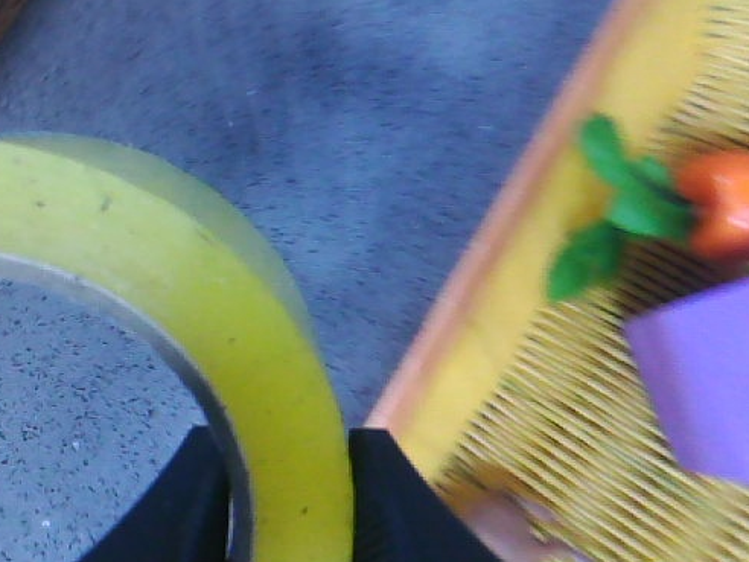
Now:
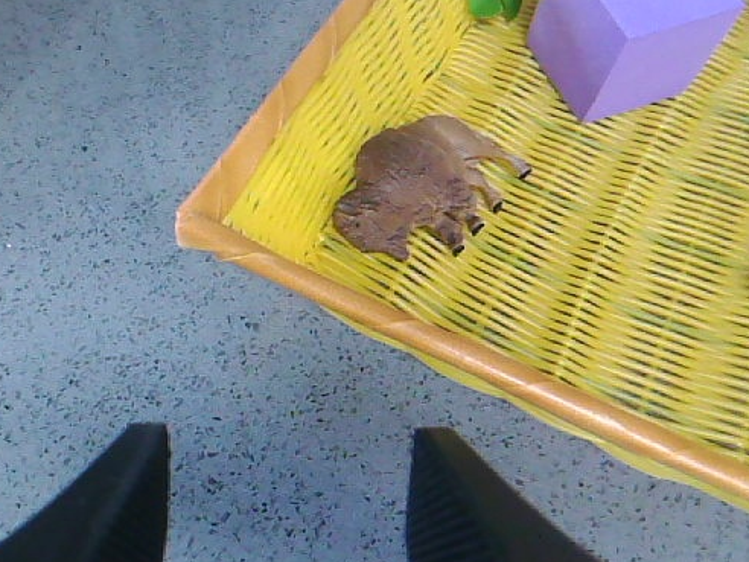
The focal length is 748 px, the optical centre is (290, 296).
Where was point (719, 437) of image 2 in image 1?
out of view
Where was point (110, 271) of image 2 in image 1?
out of view
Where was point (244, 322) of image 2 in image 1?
out of view
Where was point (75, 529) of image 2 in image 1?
on the gripper
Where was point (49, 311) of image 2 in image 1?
out of view
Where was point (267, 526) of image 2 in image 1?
out of view
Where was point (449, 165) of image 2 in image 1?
out of view
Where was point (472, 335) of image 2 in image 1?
out of view
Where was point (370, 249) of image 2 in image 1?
out of view
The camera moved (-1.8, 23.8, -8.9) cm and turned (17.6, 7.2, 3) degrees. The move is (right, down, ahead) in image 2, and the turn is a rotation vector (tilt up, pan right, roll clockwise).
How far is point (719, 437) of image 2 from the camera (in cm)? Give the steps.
Same point in image 1: out of view, so can't triangulate
Depth by eye: about 28.5 cm
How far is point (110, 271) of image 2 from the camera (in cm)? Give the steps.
Same point in image 1: out of view, so can't triangulate
Depth by eye: about 32.8 cm
